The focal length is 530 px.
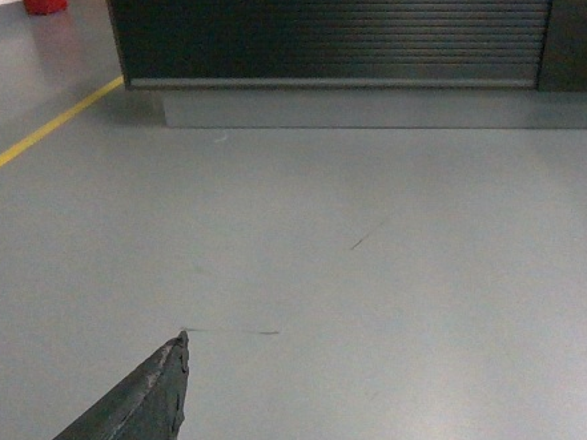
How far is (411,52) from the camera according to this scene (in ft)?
5.397

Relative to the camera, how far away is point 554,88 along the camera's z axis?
161.1 centimetres

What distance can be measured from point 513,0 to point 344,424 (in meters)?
1.333

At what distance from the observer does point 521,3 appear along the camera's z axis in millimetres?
1523

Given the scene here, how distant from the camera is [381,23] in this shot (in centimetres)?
161.9

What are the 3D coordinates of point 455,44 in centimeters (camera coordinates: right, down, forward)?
(49.8, -54.1, 161.1)

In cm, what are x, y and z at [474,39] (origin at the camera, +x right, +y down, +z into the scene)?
(55.1, -55.3, 159.3)

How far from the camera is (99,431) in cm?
7.8

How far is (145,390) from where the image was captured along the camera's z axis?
85mm

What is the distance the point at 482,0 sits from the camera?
60.56 inches

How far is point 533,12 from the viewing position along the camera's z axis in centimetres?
152.9

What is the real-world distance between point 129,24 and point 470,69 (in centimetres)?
107.8

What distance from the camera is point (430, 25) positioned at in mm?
1599

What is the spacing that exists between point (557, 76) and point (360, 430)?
1326 millimetres

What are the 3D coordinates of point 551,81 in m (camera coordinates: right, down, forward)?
(0.803, -0.433, 1.601)
